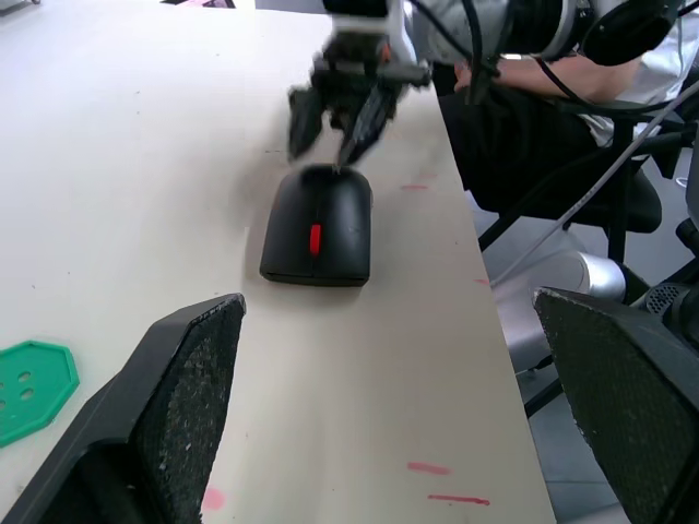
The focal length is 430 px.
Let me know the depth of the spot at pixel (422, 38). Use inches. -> 11.0 in
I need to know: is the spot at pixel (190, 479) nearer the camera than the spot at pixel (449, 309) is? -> yes
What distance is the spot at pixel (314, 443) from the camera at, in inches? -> 6.6 in
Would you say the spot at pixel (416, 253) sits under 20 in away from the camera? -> yes
